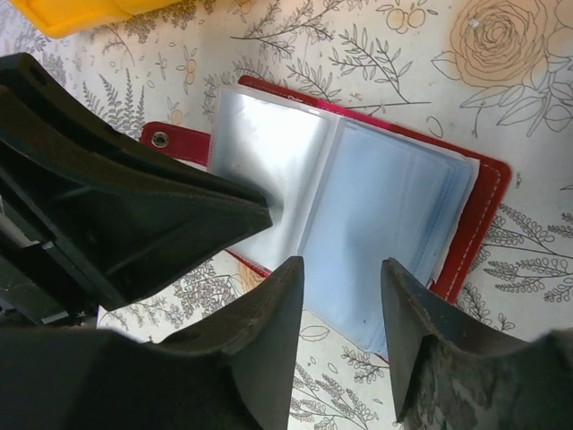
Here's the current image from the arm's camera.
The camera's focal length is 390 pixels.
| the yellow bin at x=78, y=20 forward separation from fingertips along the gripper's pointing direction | 8.1in |
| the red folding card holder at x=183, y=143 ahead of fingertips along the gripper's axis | 3.9in |
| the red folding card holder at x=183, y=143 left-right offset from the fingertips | 3.7in to the left |
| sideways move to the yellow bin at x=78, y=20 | 7.5in to the left |
